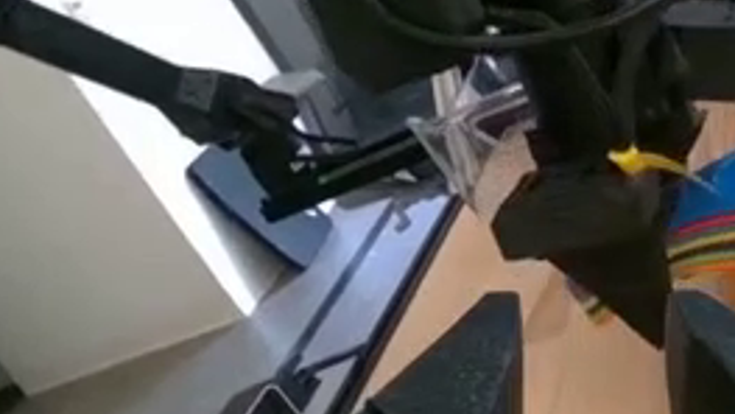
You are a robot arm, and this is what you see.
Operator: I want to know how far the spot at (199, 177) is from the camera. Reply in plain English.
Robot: The spot at (199, 177) sits about 3.4 m away.
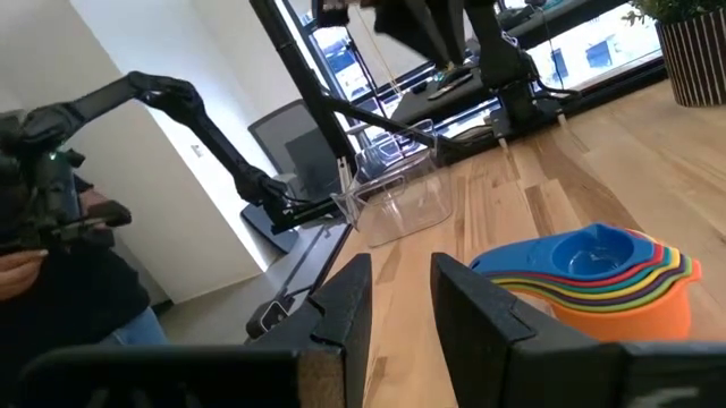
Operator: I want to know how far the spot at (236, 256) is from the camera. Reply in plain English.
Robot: The spot at (236, 256) sits about 3.3 m away.
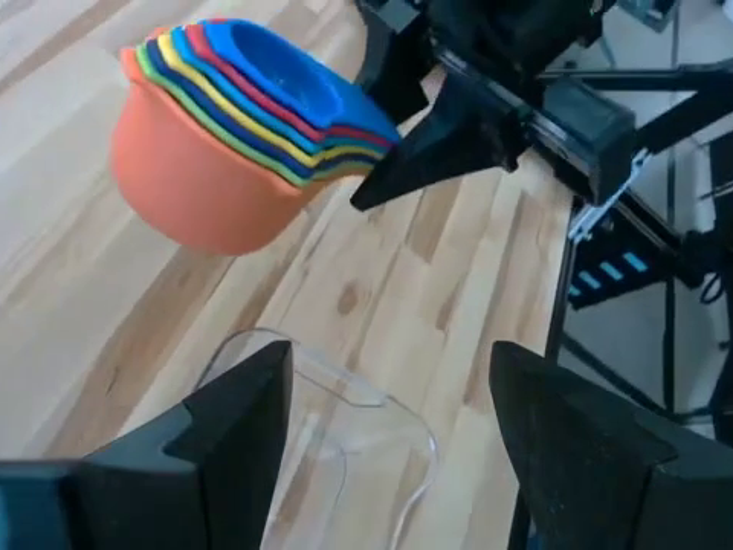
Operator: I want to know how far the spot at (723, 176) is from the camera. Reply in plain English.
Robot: The spot at (723, 176) sits about 3.3 m away.
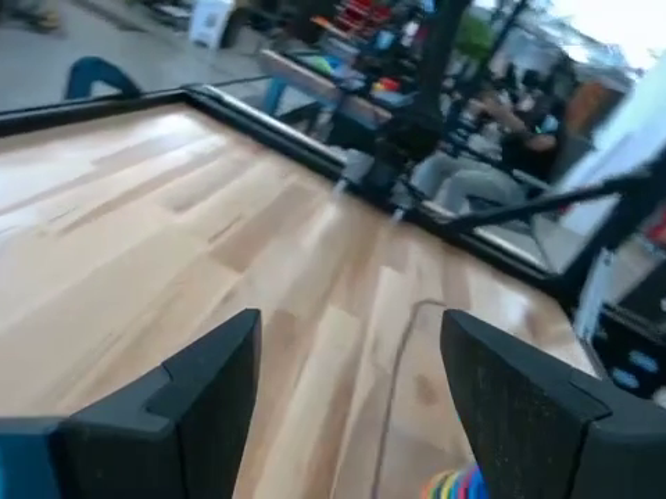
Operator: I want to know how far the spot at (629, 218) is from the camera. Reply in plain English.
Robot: The spot at (629, 218) sits about 0.7 m away.
